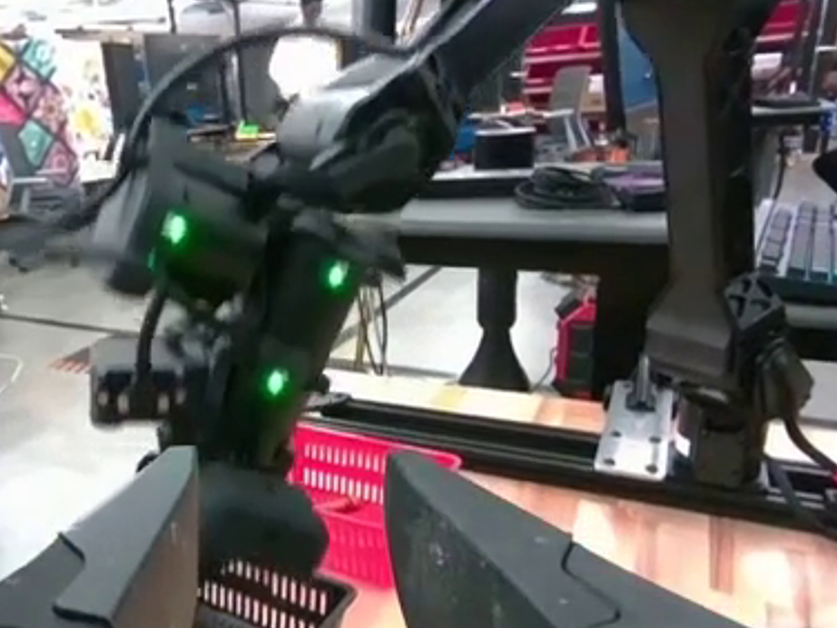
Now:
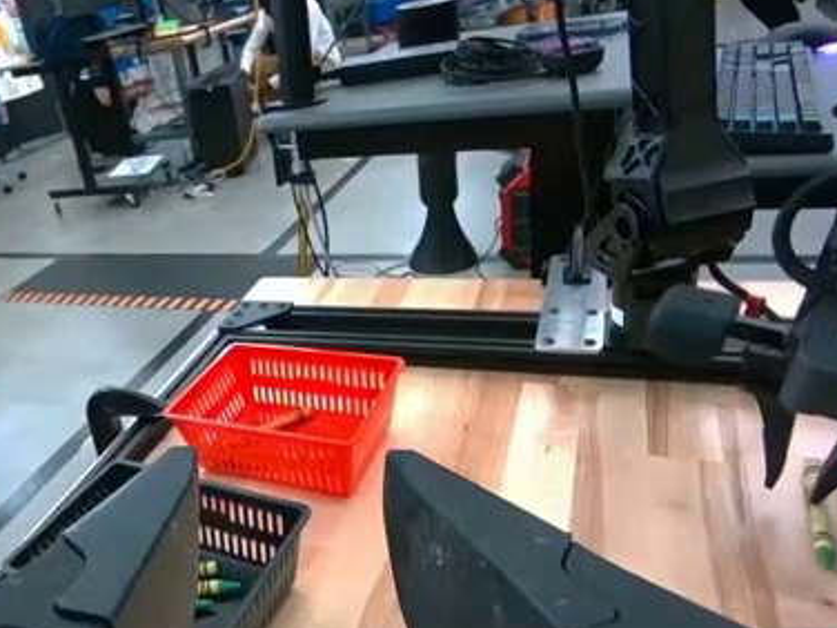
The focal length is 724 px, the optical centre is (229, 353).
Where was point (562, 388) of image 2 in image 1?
[620, 511]
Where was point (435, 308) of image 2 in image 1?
[493, 417]
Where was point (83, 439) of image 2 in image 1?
hidden
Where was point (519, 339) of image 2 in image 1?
[578, 457]
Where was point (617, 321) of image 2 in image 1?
[682, 451]
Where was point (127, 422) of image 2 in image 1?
hidden
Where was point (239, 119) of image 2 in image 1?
hidden
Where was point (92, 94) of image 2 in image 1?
hidden
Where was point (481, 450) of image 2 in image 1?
hidden
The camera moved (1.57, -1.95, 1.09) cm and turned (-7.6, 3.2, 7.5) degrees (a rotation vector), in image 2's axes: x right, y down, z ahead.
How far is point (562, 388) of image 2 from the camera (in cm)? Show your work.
Same point in image 1: (620, 511)
Lens distortion: small
Corrected for the turn = (620, 511) rotated by (7.6, -3.2, -7.5) degrees = (574, 363)
Disparity in y = 363 − 388 = -25 px
Pixels from centre = 363 − 353 = 10 px
Depth = (focal length × move down − pixels from centre × move ahead) ÷ disparity = (724 × (-1.95) − 10 × 1.09) ÷ (-25) = (-1411.8 − 10.9) ÷ (-25) = -1422.7 ÷ (-25) = 56.9 cm
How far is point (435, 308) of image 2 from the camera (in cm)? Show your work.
Same point in image 1: (493, 417)
Lens distortion: small
Corrected for the turn = (493, 417) rotated by (7.6, -3.2, -7.5) degrees = (448, 289)
Disparity in y = 289 − 308 = -19 px
Pixels from centre = 289 − 353 = -64 px
Depth = (focal length × move down − pixels from centre × move ahead) ÷ disparity = (724 × (-1.95) − (-64) × 1.09) ÷ (-19) = (-1411.8 − (-69.76)) ÷ (-19) = -1342.04 ÷ (-19) = 70.6 cm
